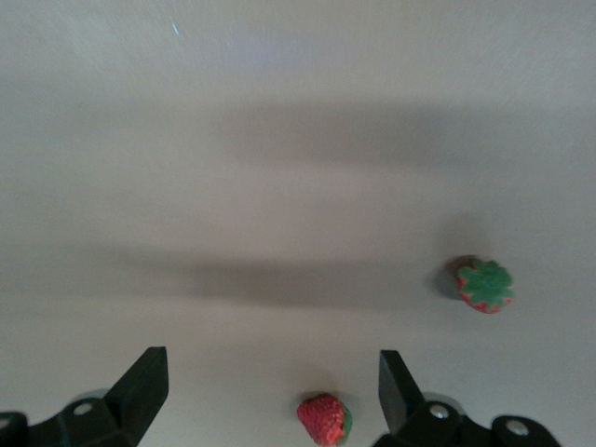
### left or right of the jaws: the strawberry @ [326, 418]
Hmm, right.

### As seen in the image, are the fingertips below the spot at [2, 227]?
Yes.

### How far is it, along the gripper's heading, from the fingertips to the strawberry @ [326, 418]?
Still 0.077 m.

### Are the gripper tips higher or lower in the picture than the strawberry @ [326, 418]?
The gripper tips are higher in the picture.

